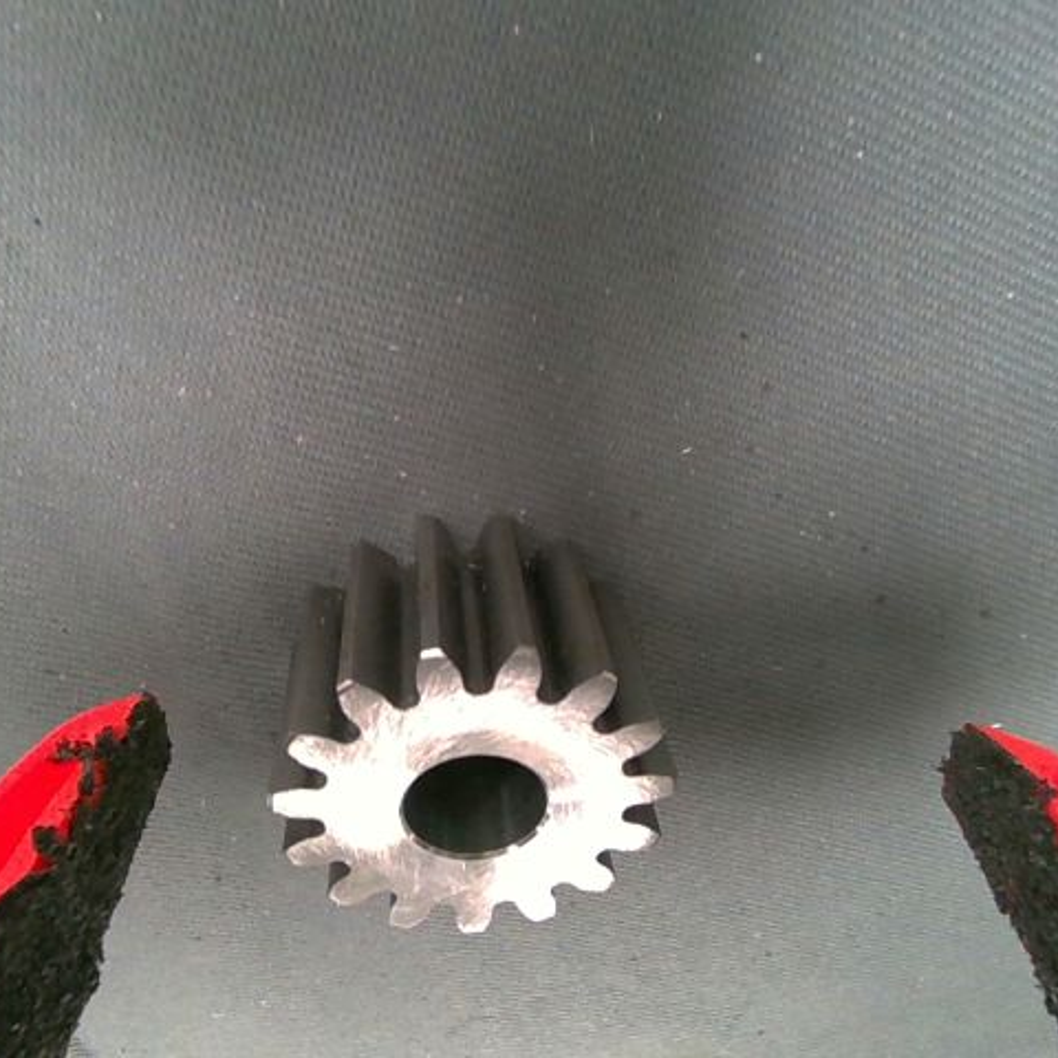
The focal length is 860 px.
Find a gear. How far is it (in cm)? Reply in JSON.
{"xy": [501, 805], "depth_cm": 9.4}
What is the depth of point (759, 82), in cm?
7.7
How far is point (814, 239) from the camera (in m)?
0.085
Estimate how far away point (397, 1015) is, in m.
0.151
